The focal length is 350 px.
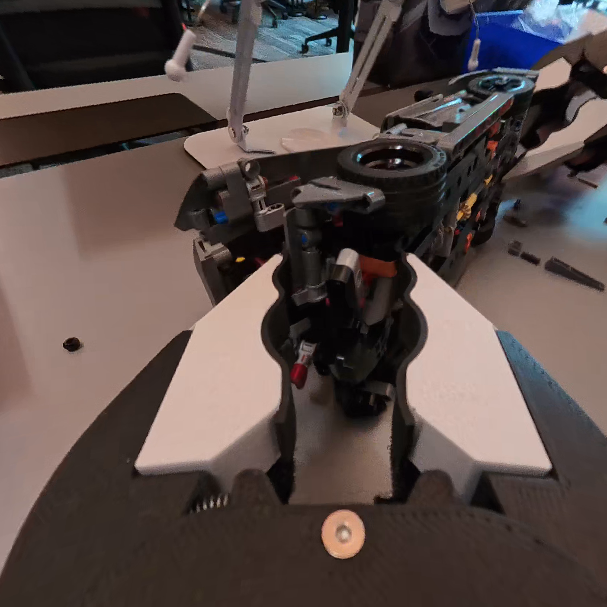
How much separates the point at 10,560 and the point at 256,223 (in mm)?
113

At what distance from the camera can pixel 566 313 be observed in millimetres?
248

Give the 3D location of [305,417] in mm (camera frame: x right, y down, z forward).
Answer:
(3, 63, 195)

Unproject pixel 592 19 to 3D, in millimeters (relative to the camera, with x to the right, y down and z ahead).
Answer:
(402, -394, 422)

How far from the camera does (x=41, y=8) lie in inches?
36.14

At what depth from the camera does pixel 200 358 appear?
88mm

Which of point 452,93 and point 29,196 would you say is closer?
point 452,93

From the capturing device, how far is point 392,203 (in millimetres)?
122

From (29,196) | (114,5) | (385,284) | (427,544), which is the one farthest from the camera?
(114,5)

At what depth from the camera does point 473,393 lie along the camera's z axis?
0.233 ft

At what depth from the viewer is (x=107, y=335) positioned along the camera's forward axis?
22.7 cm

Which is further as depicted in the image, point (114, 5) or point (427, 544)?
point (114, 5)

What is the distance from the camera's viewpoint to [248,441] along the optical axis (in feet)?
0.23

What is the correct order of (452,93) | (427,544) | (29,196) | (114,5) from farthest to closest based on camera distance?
(114,5), (29,196), (452,93), (427,544)

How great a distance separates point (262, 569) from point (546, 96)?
15.04 inches

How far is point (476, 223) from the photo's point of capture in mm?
241

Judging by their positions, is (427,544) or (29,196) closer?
(427,544)

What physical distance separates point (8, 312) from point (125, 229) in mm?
92

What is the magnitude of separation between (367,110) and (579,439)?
20.24 inches

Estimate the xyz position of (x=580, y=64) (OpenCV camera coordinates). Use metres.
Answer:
(0.240, -0.206, 0.265)

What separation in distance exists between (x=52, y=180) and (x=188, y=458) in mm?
350

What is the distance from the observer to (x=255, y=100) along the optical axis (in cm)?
47.1

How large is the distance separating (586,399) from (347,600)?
0.780ft
